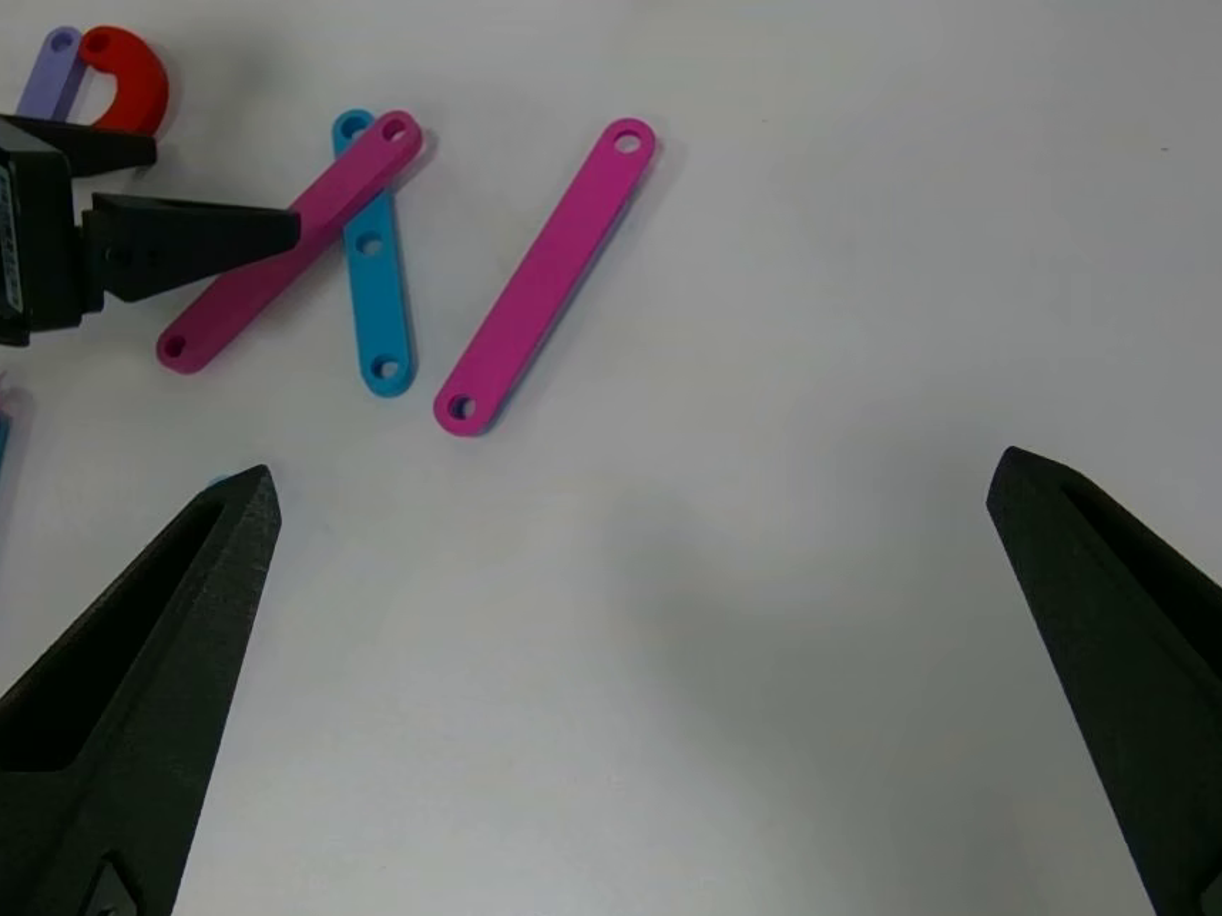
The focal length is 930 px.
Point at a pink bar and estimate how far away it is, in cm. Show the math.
Pixel: (382, 151)
Edges: (168, 367), (415, 122)
Apparent span = √((415 - 168)² + (367 - 122)²) = 348 px
Actual span ≈ 12.8 cm
Depth = focal length × actual span / apparent span = 930 × 12.8 / 348 = 34.2 cm
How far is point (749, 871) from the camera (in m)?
0.270
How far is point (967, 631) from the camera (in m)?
0.280
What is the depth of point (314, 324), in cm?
34.0
